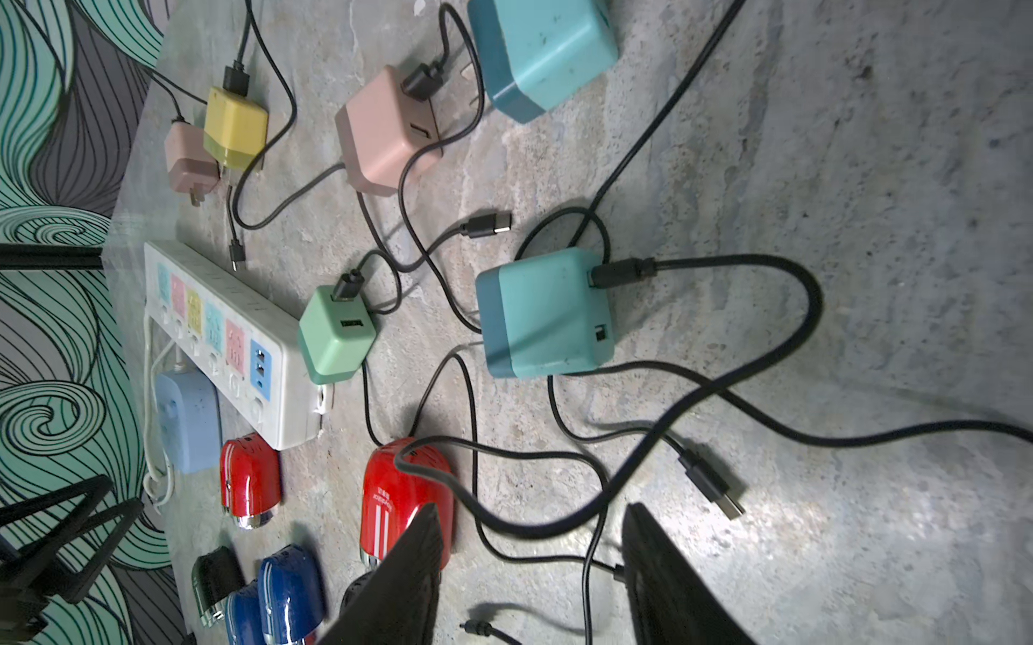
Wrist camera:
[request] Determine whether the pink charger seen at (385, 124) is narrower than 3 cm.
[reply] No
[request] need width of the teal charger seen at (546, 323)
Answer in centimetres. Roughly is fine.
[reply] 5
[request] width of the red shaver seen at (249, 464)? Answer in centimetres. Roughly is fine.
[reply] 5
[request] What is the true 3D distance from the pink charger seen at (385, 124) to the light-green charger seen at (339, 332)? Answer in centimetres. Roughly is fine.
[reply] 11
